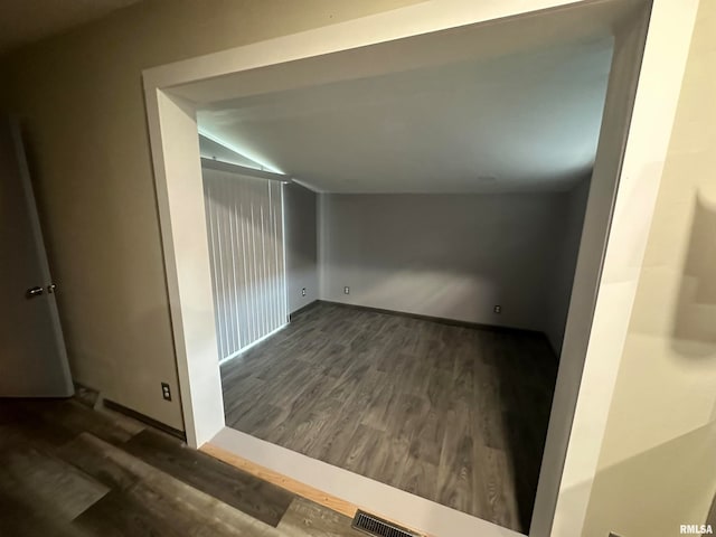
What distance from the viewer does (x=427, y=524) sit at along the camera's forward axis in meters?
1.29

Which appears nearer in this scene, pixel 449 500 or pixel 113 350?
pixel 449 500

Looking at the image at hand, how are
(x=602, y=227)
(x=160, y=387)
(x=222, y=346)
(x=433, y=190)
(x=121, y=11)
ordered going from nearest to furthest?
(x=602, y=227)
(x=121, y=11)
(x=160, y=387)
(x=222, y=346)
(x=433, y=190)

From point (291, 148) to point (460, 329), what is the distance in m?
3.05

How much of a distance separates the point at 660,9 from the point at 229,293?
10.3 ft

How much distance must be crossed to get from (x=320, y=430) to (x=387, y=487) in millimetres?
599

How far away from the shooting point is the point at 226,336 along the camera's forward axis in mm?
2801

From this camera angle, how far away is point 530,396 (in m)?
2.32

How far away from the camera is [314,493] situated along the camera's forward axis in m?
1.42

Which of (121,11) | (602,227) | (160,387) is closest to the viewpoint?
(602,227)

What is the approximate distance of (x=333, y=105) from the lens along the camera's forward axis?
1746mm

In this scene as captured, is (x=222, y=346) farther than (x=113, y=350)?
Yes

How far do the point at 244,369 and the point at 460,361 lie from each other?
2207 mm

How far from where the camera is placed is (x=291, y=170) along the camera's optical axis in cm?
321

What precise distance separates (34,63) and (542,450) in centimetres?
390

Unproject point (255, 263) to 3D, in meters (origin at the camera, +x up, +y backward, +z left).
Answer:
(0.06, -3.16, 1.20)

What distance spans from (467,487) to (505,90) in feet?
7.15

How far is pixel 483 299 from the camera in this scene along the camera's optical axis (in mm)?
3691

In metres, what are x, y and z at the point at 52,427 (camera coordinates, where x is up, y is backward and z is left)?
(-1.05, -1.77, 2.01)

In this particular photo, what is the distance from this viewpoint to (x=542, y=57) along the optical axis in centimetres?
117

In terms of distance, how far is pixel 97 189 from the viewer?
1560 mm

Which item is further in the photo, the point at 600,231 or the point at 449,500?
the point at 449,500

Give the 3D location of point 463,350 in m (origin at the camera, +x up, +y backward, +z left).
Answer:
(-0.94, -3.11, -1.21)
